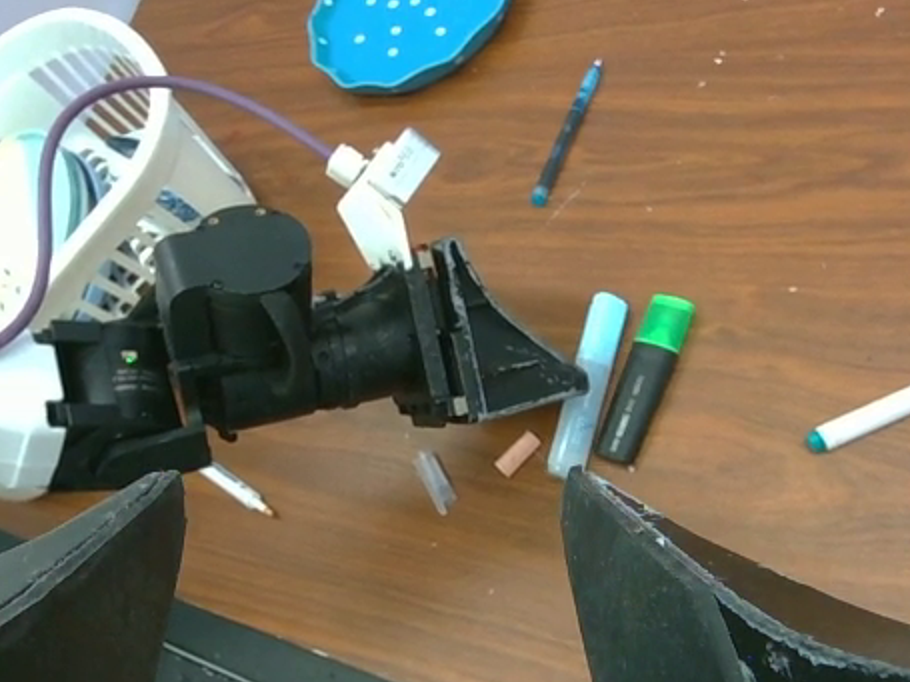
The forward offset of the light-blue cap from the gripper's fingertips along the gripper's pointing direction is 10.4 in.
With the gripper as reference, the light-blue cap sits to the right.
